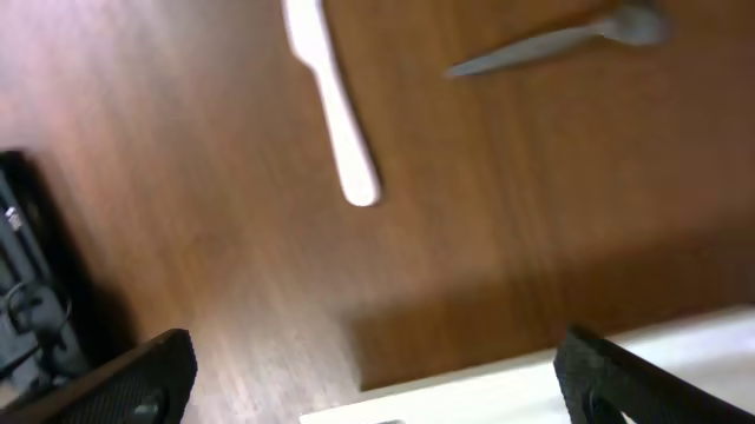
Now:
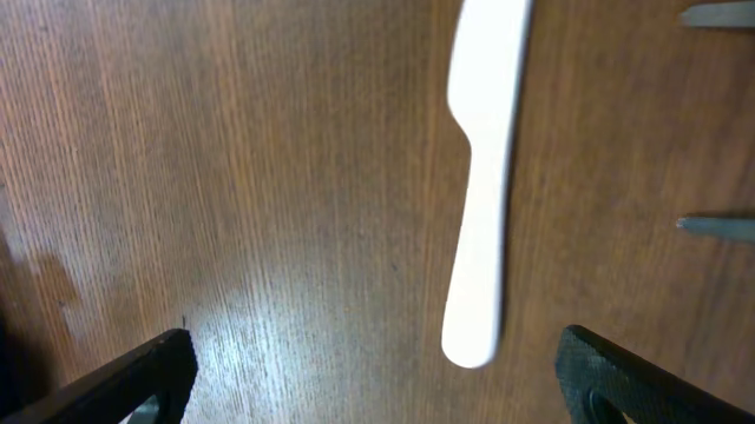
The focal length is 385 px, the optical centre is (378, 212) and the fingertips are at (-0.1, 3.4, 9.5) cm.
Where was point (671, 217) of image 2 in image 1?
[440, 74]
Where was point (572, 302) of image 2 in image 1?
[412, 146]
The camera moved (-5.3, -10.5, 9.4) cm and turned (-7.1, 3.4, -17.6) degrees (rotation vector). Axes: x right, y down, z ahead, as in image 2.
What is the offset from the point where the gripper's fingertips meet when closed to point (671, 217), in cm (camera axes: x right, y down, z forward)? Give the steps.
Same point in image 1: (440, 74)
Lens distortion: small
Corrected for the turn = (440, 74) rotated by (7.1, -3.4, 17.6) degrees = (467, 43)
Parallax in x = 467 - 671 = -204 px
Pixels from centre = 467 - 378 = 89 px
Depth = (focal length * move right - pixels from centre * move ahead) / parallax = (385 * (-5.3) - 89 * 9.4) / (-204) = (-2040.5 - 836.6) / (-204) = -2877.1 / (-204) = 14.1 cm
Right of the camera ~ 10.9 cm
Down from the camera ~ 0.2 cm
From the fingertips = (right, down, depth) - fingertips = (10.9, 0.2, 14.1) - (-0.1, 3.4, 9.5) = (11.0, -3.2, 4.6) cm
Is that point where the fingertips would close? no
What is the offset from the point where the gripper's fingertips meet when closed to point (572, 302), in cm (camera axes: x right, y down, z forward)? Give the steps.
Same point in image 1: (412, 146)
Lens distortion: small
Corrected for the turn = (412, 146) rotated by (7.1, -3.4, 17.6) degrees = (416, 107)
Parallax in y = 107 - 302 = -195 px
Pixels from centre = 107 - 212 = -105 px
Depth = (focal length * move down - pixels from centre * move ahead) / parallax = (385 * (-10.5) - (-105) * 9.4) / (-195) = (-4042.5 - (-987)) / (-195) = -3055.5 / (-195) = 15.7 cm
Right of the camera ~ 8.1 cm
Down from the camera ~ 3.7 cm
From the fingertips = (right, down, depth) - fingertips = (8.1, 3.7, 15.7) - (-0.1, 3.4, 9.5) = (8.2, 0.3, 6.2) cm
Is that point where the fingertips would close? no
